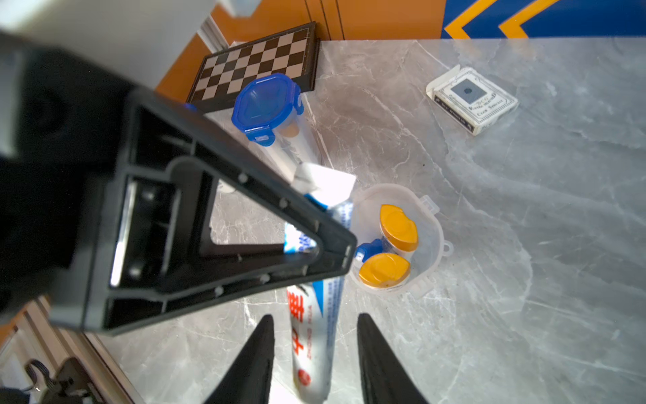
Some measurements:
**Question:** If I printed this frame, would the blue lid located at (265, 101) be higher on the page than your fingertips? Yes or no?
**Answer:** Yes

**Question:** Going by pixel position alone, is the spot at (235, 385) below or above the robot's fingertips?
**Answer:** Below

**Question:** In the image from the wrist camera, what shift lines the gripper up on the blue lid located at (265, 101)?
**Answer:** 6.4 centimeters to the left, 6.1 centimeters up

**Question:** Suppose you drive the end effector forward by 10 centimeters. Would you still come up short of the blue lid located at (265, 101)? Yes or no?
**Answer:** Yes

